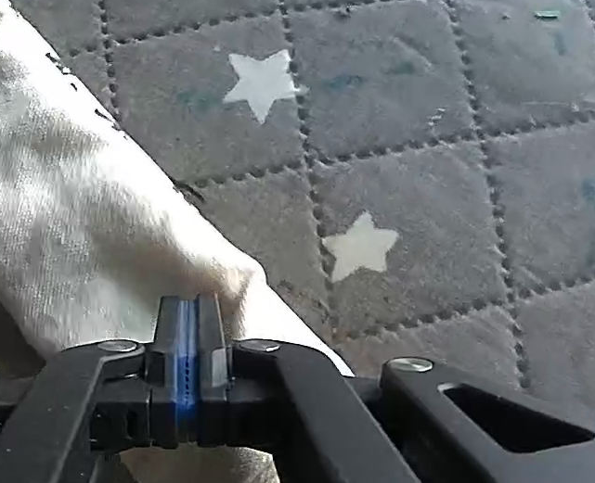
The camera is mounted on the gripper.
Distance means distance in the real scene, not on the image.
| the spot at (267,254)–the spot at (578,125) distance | 116 mm |
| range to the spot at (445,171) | 217 mm |
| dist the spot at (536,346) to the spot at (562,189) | 52 mm |
